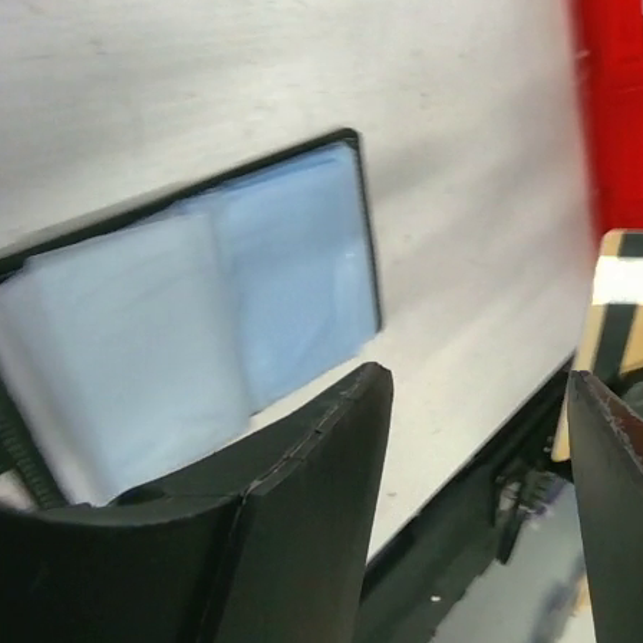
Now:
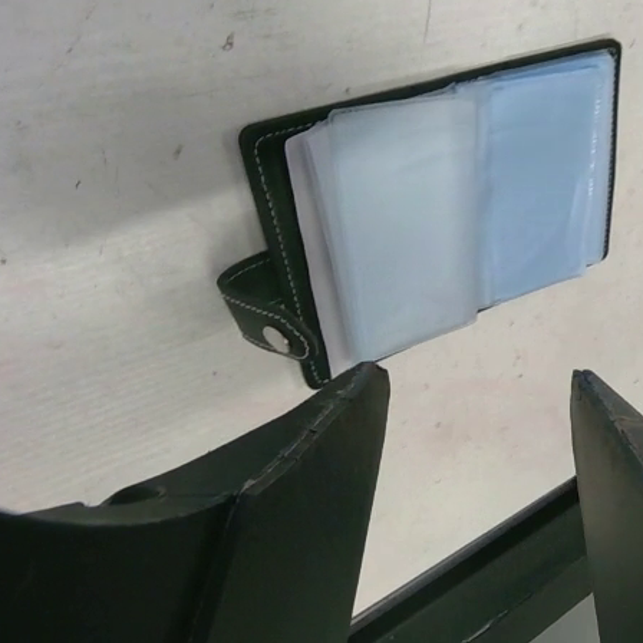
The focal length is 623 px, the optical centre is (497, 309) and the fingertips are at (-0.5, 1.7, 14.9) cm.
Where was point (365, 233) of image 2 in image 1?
[99, 375]
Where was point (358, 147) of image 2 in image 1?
[70, 289]
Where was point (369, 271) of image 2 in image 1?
[113, 412]
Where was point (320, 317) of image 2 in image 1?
[58, 474]
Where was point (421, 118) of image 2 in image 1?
[145, 245]
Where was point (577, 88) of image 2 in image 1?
[319, 182]
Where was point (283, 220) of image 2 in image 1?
out of view
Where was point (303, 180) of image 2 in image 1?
[5, 337]
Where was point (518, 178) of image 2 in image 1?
[273, 279]
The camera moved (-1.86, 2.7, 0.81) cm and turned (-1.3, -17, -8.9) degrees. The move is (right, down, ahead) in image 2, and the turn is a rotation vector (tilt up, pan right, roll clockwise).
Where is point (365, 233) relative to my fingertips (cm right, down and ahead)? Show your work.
Match in image 1: (99, 375)
Lens distortion: small
With the camera's turn undone = (99, 375) rotated by (1.3, 17, 8.9) degrees = (320, 312)
Disparity in y = 312 - 233 = 79 px
Pixels from centre = 312 - 309 = 3 px
Depth = (focal length * move down - pixels from centre * move ahead) / disparity = (623 * 2.7 - 3 * 0.81) / 79 = (1682.1 - 2.43) / 79 = 1679.67 / 79 = 21.3 cm
Right of the camera = (x - centre x) * depth / focal length = (365 - 497) * 21.3 / 623 = -4.5 cm
Down from the camera = (y - centre y) * depth / focal length = (233 - 309) * 21.3 / 623 = -2.6 cm
From the fingertips = (right, down, depth) - fingertips = (-4.5, -2.6, 21.3) - (-0.5, 1.7, 14.9) = (-4.0, -4.3, 6.4) cm
Is that point where the fingertips would close? no
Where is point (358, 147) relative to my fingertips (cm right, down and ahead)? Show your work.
Match in image 1: (70, 289)
Lens distortion: small
With the camera's turn undone = (70, 289) rotated by (1.3, 17, 8.9) degrees = (308, 234)
Disparity in y = 234 - 147 = 87 px
Pixels from centre = 234 - 309 = -75 px
Depth = (focal length * move down - pixels from centre * move ahead) / disparity = (623 * 2.7 - (-75) * 0.81) / 87 = (1682.1 - (-60.75)) / 87 = 1742.85 / 87 = 20.0 cm
Right of the camera = (x - centre x) * depth / focal length = (358 - 497) * 20.0 / 623 = -4.5 cm
Down from the camera = (y - centre y) * depth / focal length = (147 - 309) * 20.0 / 623 = -5.2 cm
From the fingertips = (right, down, depth) - fingertips = (-4.5, -5.2, 20.0) - (-0.5, 1.7, 14.9) = (-4.0, -6.9, 5.1) cm
Is that point where the fingertips would close? no
